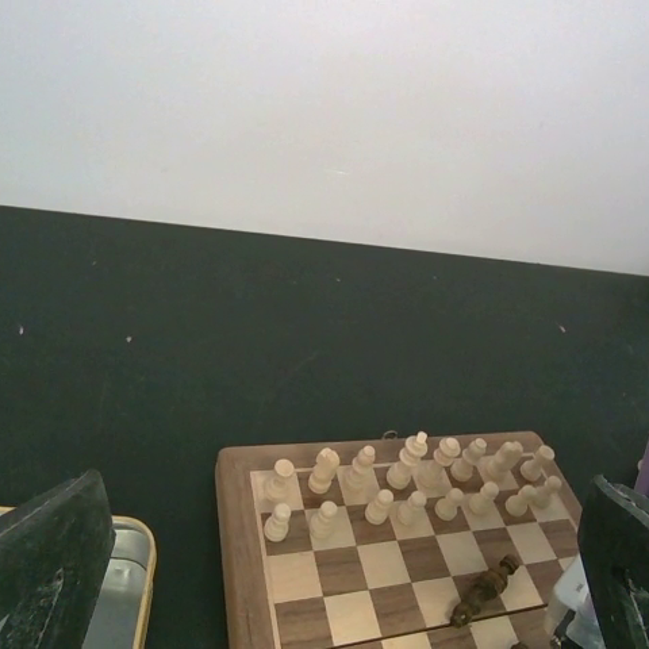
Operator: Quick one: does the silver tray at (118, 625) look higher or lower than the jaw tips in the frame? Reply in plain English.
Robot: The silver tray at (118, 625) is lower in the frame.
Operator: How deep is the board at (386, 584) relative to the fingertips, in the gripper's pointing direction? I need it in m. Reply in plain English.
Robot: Projected onto the approach axis, the distance from the fingertips to the board at (386, 584) comes to 0.164 metres.
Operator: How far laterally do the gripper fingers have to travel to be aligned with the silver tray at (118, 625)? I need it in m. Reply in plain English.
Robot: The left/right gap between the gripper fingers and the silver tray at (118, 625) measures 0.133 metres to the left.
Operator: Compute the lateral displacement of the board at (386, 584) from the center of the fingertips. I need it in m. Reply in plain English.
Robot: The left-right offset of the board at (386, 584) with respect to the end effector is 0.024 metres to the right.
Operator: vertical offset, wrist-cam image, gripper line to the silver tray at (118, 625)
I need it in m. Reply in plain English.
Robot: In the gripper frame, the vertical correction needed to align with the silver tray at (118, 625) is 0.215 metres down.
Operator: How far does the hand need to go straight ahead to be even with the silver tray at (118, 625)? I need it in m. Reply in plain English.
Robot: In the gripper's forward direction, the gap from the tips to the silver tray at (118, 625) measures 0.126 metres.
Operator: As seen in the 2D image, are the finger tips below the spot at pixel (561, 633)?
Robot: No.
